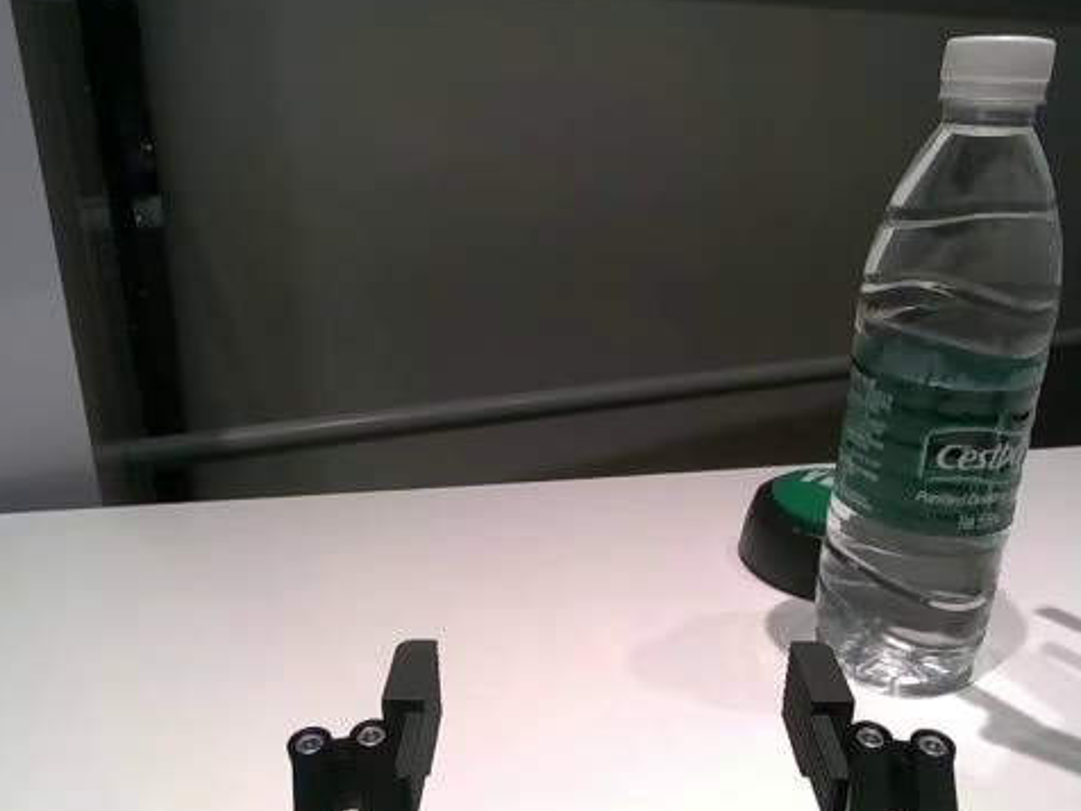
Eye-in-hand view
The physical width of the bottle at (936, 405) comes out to 2.3in.
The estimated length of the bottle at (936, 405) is 8.5in.
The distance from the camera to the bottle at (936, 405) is 11.0in.
